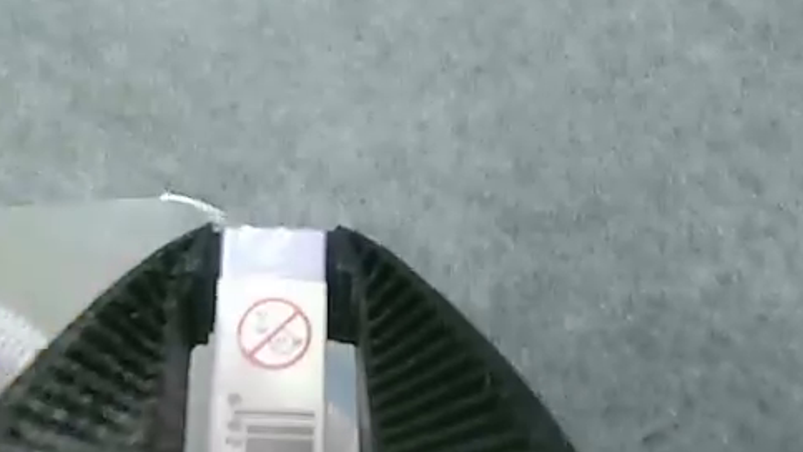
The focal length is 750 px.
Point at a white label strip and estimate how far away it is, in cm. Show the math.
Location: (270, 336)
Endpoints: (212, 394), (323, 397)
Size in the image = √((323 - 212)² + (397 - 394)²) = 111 px
Actual size ≈ 1.8 cm
Depth = focal length × actual size / size in the image = 750 × 1.8 / 111 = 12.2 cm
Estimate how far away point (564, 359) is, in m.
0.29
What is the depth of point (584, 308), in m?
0.30
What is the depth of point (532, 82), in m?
0.34
